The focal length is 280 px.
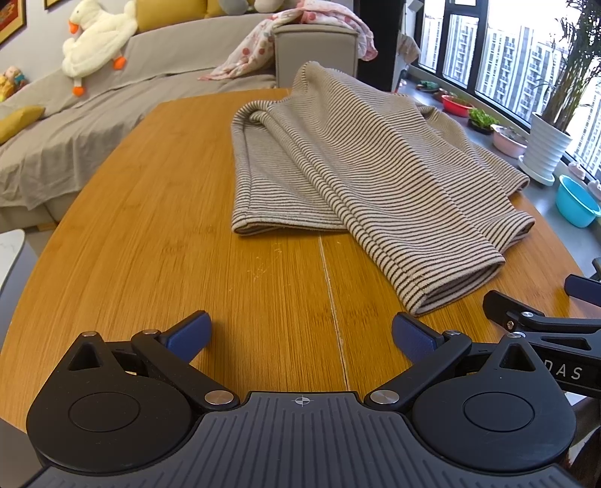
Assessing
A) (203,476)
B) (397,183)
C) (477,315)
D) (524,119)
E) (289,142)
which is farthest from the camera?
(524,119)

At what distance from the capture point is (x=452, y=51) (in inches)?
90.99

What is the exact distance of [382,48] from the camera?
1.093 meters

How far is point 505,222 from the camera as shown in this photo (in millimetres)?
186

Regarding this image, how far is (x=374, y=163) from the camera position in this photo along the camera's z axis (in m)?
0.241

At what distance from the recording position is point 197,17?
1.013 meters

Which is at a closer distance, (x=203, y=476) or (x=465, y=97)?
(x=203, y=476)

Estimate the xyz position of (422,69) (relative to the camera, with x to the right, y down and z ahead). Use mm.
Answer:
(1612, -2398, 2940)

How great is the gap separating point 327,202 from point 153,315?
14.9 centimetres

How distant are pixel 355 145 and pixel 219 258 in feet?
0.549

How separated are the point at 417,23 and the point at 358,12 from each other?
3.056 m

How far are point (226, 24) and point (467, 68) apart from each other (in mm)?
2615

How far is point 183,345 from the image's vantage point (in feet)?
0.349

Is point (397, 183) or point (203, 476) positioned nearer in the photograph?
point (203, 476)

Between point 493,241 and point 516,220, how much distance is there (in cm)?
3.8

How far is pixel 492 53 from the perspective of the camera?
1.741 m

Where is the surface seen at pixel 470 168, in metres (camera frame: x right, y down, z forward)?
(0.175, -0.084, 0.246)

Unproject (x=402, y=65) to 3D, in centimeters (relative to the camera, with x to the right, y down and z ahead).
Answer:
(62.8, -114.1, 139.6)

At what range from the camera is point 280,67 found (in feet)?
2.292

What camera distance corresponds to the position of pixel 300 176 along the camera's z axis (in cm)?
25.0

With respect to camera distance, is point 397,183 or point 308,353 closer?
point 308,353

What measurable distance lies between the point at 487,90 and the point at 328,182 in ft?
9.829

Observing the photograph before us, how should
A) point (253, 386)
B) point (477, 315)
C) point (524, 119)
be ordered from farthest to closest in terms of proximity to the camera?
1. point (524, 119)
2. point (477, 315)
3. point (253, 386)
